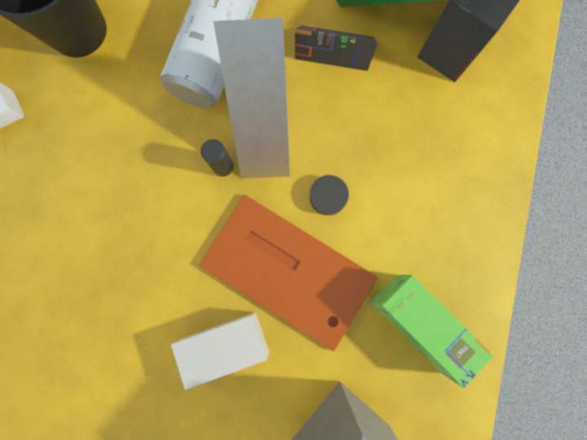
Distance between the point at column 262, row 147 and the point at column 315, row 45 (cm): 10.5
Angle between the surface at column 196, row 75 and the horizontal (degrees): 22
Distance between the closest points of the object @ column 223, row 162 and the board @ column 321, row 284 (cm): 2.5
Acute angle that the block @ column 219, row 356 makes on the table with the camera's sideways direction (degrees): 20
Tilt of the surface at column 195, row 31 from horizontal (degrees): 9
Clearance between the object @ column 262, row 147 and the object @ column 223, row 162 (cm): 0.7
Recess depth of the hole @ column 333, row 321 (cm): 0.7
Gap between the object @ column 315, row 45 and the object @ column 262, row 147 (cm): 4.1
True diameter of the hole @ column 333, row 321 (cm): 1.0
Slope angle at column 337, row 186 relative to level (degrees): 0
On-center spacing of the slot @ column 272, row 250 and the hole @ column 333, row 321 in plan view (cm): 8.2
